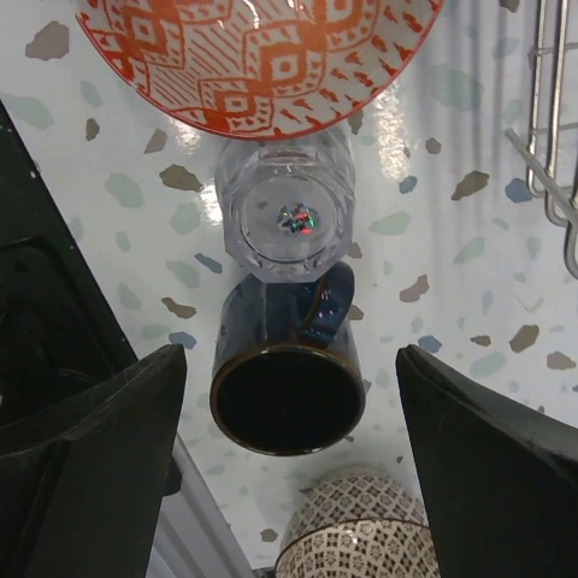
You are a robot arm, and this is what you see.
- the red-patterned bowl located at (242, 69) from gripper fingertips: 11.0 centimeters
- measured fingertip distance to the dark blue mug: 6.7 centimeters
